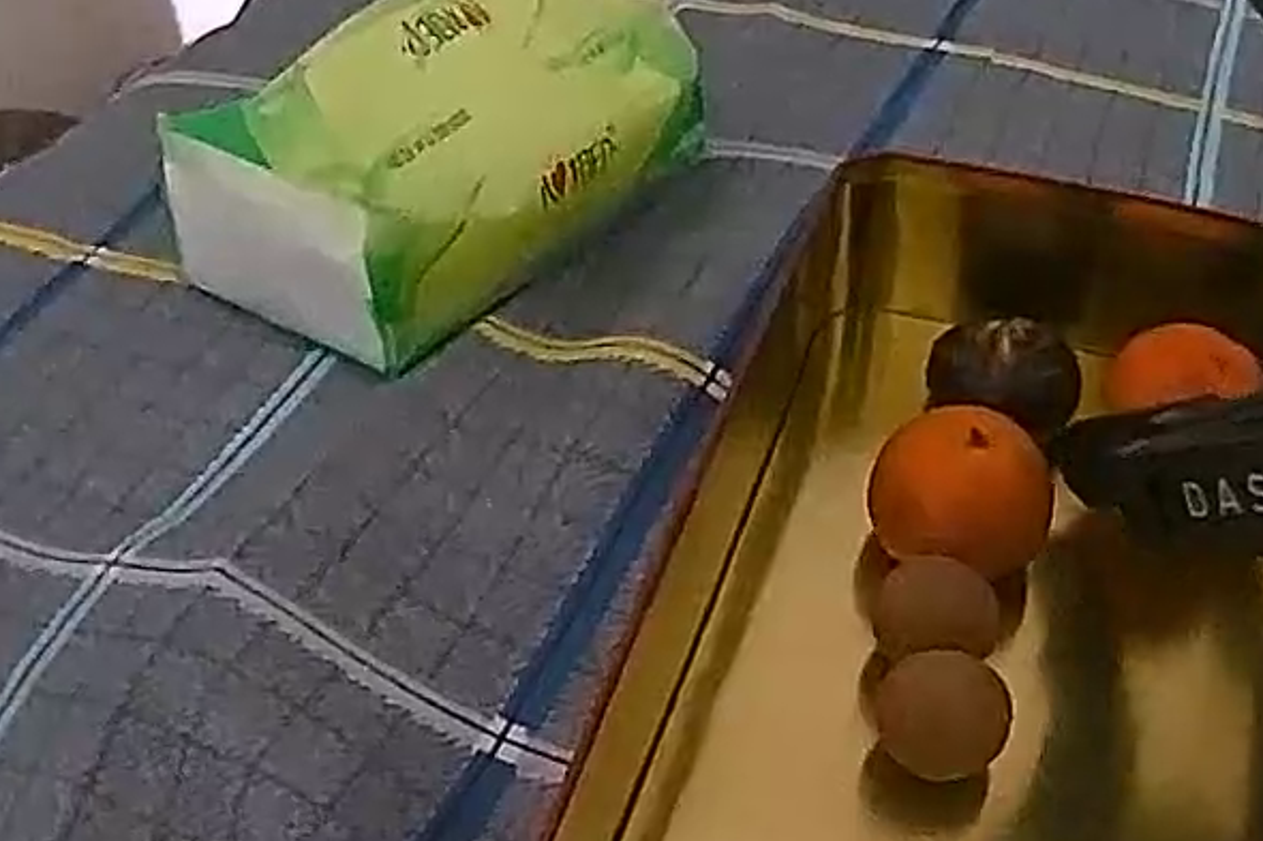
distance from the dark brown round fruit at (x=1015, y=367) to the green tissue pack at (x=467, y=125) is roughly 15 centimeters
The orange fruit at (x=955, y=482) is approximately 4 centimeters in width.
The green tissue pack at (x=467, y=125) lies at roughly 32 centimeters from the camera.
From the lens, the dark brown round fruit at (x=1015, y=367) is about 28 centimeters away.
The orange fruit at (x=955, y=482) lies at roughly 25 centimeters from the camera.
